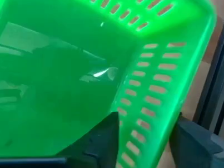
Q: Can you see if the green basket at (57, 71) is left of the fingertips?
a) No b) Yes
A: b
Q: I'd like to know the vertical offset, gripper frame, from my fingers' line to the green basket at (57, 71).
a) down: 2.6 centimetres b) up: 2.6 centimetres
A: b
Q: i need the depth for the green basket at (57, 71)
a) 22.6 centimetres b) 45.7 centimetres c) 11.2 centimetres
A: c
